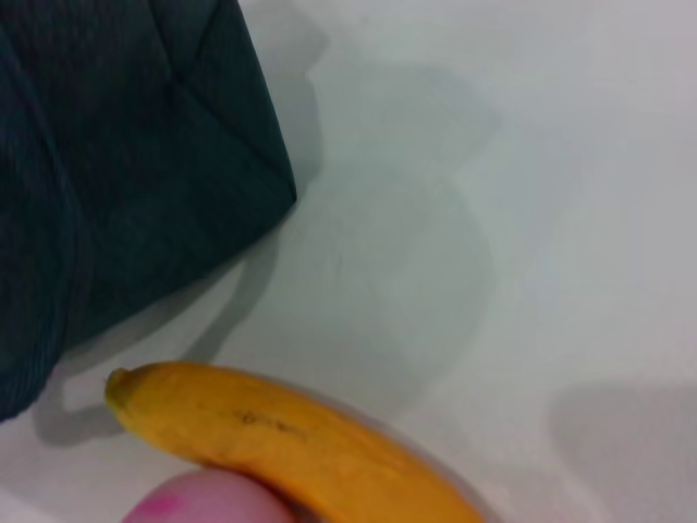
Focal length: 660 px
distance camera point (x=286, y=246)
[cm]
~28.2 cm.
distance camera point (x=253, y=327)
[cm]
~26.5 cm.
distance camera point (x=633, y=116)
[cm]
~28.7 cm.
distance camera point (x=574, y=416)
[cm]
~22.5 cm.
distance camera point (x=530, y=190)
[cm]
~27.6 cm.
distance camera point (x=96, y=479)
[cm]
~24.3 cm.
